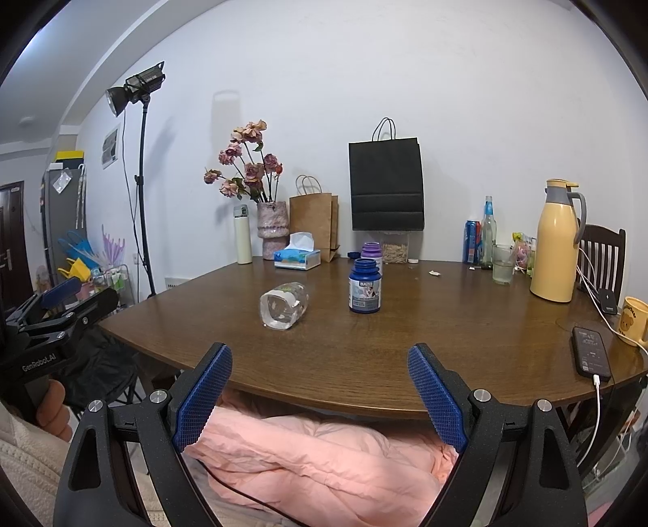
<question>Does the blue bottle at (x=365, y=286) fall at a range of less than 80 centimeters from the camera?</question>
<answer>yes</answer>
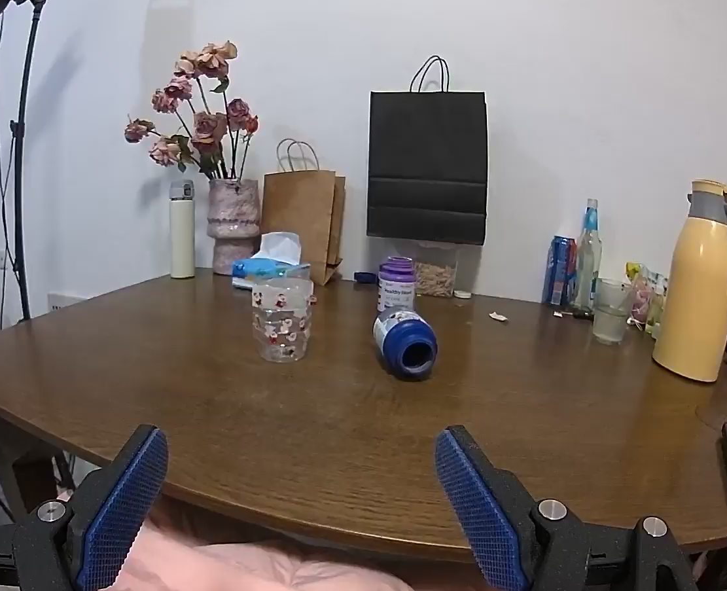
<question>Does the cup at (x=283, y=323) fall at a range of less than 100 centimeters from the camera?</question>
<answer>yes</answer>
